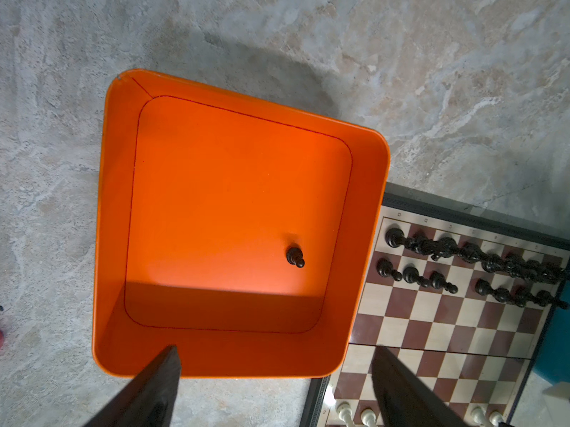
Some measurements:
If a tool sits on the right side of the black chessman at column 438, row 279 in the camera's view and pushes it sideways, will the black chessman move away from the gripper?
no
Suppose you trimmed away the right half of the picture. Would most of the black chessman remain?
no
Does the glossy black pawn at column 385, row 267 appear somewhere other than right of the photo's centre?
no
